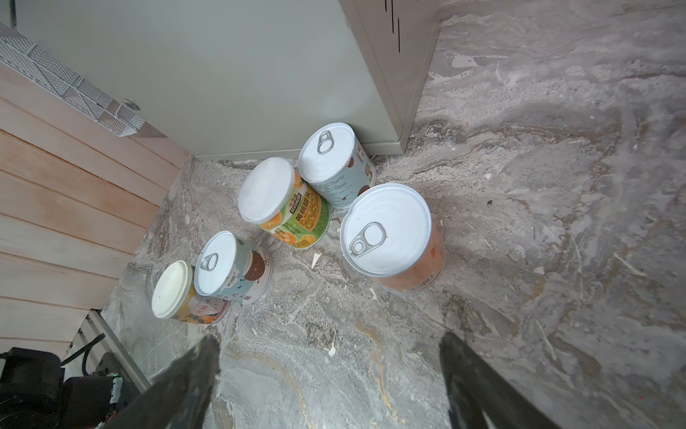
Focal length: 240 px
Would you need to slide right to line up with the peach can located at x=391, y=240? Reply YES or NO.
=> YES
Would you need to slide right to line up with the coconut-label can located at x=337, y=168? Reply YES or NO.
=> YES
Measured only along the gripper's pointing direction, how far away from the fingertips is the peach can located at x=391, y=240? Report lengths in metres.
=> Approx. 0.093 metres.
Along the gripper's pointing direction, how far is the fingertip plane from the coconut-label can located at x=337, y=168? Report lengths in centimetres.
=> 17.9 centimetres or so.
